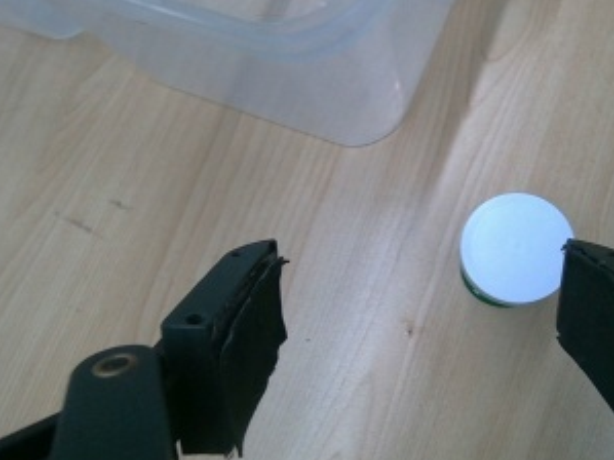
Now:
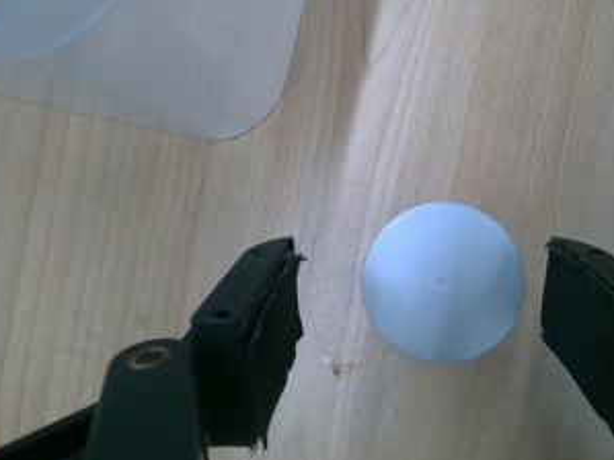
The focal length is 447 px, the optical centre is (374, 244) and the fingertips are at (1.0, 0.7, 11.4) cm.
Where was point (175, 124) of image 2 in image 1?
[318, 128]
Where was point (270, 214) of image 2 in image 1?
[377, 207]
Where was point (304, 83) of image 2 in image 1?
[419, 115]
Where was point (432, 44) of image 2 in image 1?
[518, 100]
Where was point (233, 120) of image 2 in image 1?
[361, 134]
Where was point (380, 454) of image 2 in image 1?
[435, 405]
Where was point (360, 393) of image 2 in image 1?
[425, 351]
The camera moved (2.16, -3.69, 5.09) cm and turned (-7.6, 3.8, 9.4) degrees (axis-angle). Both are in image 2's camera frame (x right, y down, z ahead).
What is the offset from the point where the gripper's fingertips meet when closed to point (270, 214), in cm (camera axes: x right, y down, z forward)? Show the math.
Match in image 1: (377, 207)
Lens distortion: small
With the camera's turn undone = (377, 207) rotated by (7.6, -3.8, -9.4) degrees = (336, 149)
Parallax in x = 336 − 270 = 66 px
Pixels from centre = 336 − 374 = -38 px
Depth = (focal length × move right − pixels from centre × move ahead) ÷ parallax = (447 × 2.16 − (-38) × 5.09) ÷ 66 = (965.52 − (-193.42)) ÷ 66 = 1158.94 ÷ 66 = 17.6 cm
Right of the camera = (x − centre x) × depth ÷ focal length = (270 − 374) × 17.6 ÷ 447 = -4.1 cm
Down from the camera = (y − centre y) × depth ÷ focal length = (214 − 244) × 17.6 ÷ 447 = -1.2 cm
From the fingertips = (right, down, depth) − fingertips = (-4.1, -1.2, 17.6) − (1.0, 0.7, 11.4) = (-5.1, -1.9, 6.2) cm
Between the fingers? no
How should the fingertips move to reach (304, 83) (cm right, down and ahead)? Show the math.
Match in image 1: (419, 115)
Lens distortion: small
With the camera's turn undone = (419, 115) rotated by (7.6, -3.8, -9.4) degrees = (363, 45)
Parallax in x = 363 − 304 = 59 px
Pixels from centre = 363 − 374 = -11 px
Depth = (focal length × move right − pixels from centre × move ahead) ÷ parallax = (447 × 2.16 − (-11) × 5.09) ÷ 59 = (965.52 − (-55.99)) ÷ 59 = 1021.51 ÷ 59 = 17.3 cm
Right of the camera = (x − centre x) × depth ÷ focal length = (304 − 374) × 17.3 ÷ 447 = -2.7 cm
Down from the camera = (y − centre y) × depth ÷ focal length = (83 − 244) × 17.3 ÷ 447 = -6.2 cm
From the fingertips = (right, down, depth) − fingertips = (-2.7, -6.2, 17.3) − (1.0, 0.7, 11.4) = (-3.7, -6.9, 5.9) cm
Between the fingers? no
